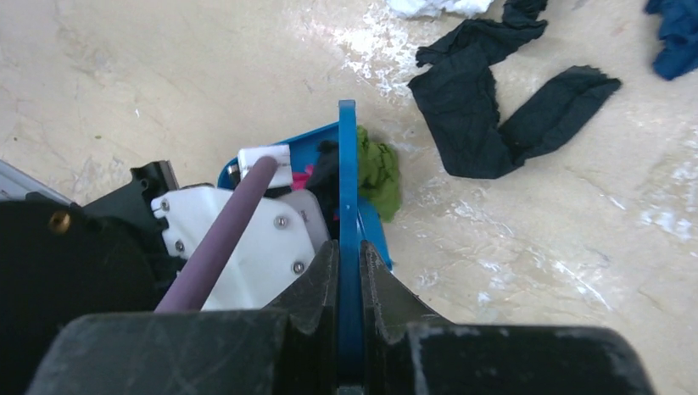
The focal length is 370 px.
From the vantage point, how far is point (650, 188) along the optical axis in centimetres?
22.4

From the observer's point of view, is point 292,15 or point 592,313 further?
point 292,15

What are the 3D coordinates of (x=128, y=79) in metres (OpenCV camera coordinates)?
(-0.219, -0.118, 0.368)

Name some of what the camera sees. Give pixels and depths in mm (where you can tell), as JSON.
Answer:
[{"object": "thin blue brush handle", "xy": [347, 182], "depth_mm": 122}, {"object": "green scrap", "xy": [377, 169], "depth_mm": 267}, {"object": "black strip", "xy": [468, 110], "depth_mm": 246}, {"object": "white wad", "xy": [437, 4]}, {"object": "navy wad", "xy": [678, 34], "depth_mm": 194}]

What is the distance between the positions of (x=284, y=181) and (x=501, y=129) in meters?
0.17

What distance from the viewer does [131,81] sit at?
1.203 ft

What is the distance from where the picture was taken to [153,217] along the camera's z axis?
0.566 feet

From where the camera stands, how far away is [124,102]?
377mm

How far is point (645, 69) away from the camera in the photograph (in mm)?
212

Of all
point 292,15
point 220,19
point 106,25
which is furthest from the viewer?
point 106,25

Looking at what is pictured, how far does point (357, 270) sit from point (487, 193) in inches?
7.06

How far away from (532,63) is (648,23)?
0.202 ft

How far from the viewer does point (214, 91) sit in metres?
0.33

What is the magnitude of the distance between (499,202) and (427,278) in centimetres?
8.3

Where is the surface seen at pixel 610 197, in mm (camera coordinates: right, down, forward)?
(169, 0, 234)

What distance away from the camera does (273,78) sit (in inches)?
12.05

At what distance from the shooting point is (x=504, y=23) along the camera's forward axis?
0.22 metres

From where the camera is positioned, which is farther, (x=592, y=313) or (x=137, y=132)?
(x=137, y=132)
